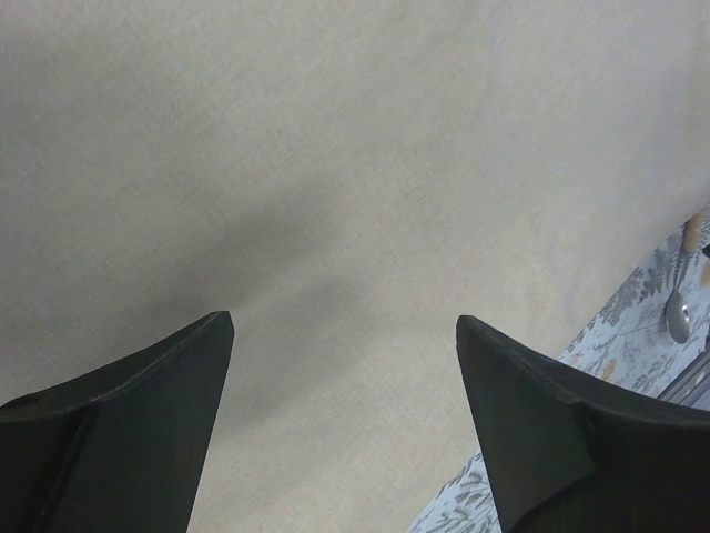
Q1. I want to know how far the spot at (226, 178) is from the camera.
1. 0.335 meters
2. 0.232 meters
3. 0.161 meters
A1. 3

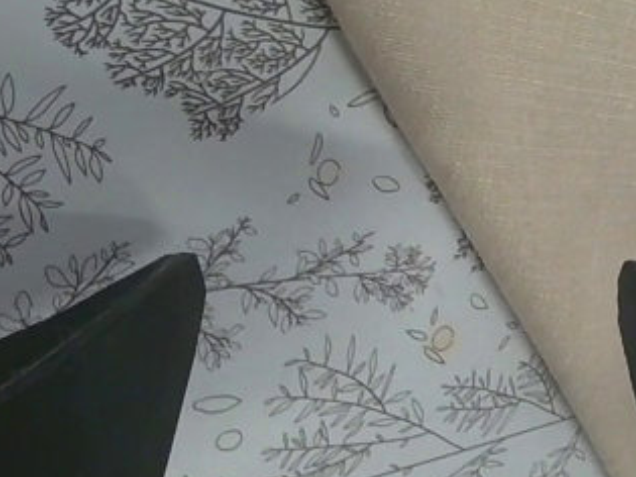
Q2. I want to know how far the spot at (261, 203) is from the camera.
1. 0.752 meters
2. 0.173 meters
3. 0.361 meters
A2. 2

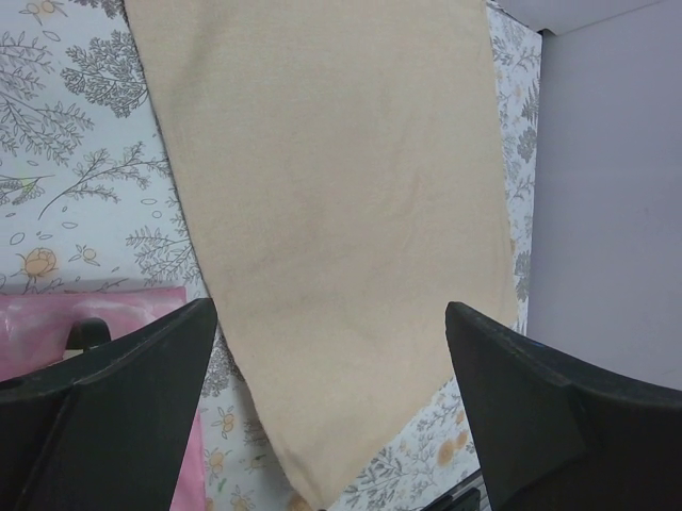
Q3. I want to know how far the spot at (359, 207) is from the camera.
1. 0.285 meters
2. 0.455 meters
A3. 2

